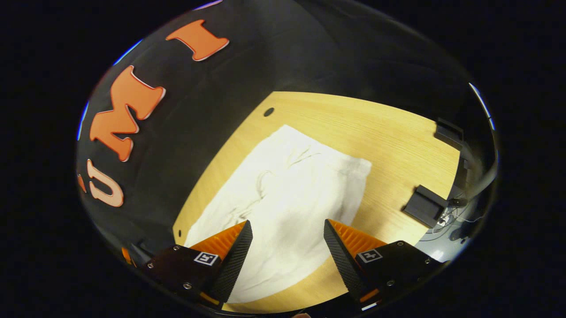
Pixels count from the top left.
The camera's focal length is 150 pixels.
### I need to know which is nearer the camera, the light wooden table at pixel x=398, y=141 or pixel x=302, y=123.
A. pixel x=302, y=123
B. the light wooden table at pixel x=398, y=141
B

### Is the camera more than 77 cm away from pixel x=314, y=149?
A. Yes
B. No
B

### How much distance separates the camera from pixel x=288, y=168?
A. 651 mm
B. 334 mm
B

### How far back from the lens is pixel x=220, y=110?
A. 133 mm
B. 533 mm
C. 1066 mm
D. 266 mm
B

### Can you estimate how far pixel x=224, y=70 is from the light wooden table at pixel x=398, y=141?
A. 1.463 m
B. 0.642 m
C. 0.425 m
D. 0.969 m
B

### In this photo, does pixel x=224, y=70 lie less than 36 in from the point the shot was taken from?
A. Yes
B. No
A

